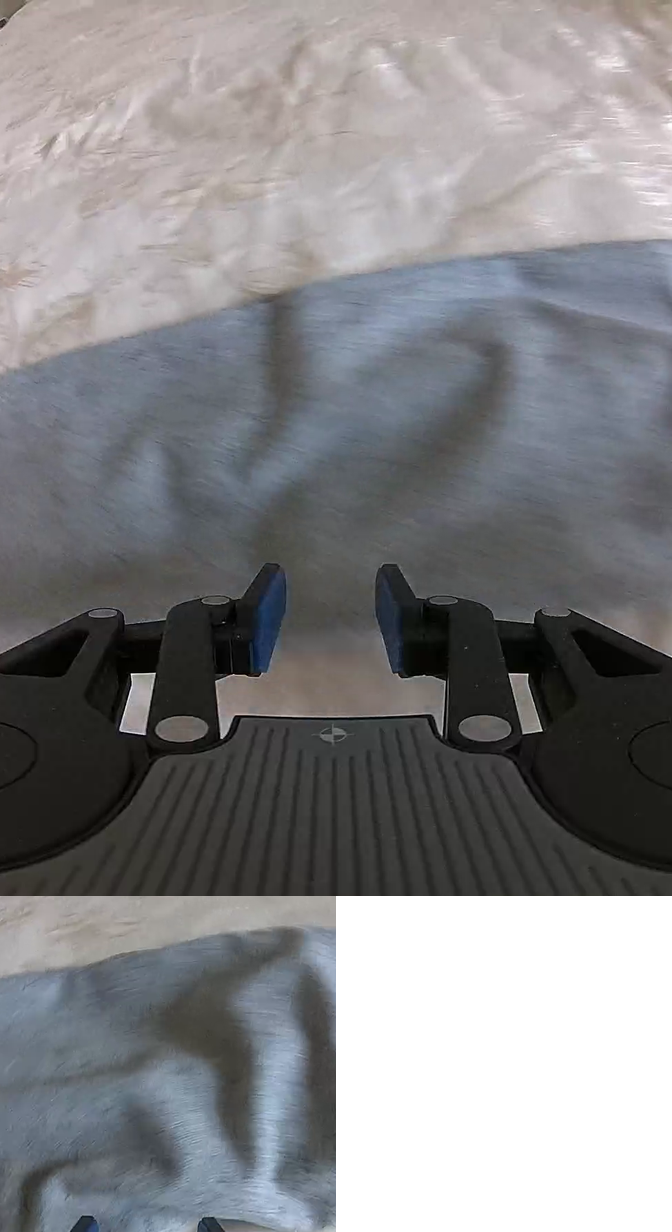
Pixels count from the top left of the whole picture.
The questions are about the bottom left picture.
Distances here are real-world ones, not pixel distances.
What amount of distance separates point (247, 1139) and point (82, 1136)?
8.0 centimetres

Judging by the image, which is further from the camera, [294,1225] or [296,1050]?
[296,1050]

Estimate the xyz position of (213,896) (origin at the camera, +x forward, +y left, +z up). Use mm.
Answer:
(346, -39, 144)

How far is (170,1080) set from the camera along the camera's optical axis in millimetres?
225

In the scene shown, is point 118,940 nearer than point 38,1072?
No

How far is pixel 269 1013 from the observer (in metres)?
0.25

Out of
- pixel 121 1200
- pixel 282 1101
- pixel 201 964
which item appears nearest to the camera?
pixel 121 1200

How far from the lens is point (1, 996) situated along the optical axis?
282 mm

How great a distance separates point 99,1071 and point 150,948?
115 millimetres

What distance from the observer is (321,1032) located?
0.24 meters

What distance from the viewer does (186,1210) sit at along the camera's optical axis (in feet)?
0.58

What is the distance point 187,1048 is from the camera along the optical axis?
24.1 centimetres

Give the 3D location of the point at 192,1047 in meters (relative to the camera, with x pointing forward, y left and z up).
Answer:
(0.241, -0.014, 0.009)

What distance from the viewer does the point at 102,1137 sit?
0.20 metres

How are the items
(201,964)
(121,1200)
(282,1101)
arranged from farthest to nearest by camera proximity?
(201,964) > (282,1101) > (121,1200)

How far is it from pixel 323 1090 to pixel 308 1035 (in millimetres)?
37

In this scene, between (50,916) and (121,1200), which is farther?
(50,916)

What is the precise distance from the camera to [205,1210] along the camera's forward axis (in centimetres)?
18.0

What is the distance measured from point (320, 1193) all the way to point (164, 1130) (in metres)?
0.08

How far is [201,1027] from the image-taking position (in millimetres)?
249

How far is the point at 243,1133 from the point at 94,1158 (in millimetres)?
73

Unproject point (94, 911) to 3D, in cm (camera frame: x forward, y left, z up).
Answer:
(34.2, 5.9, 13.0)

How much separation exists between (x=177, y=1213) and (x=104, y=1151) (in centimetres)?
4.6
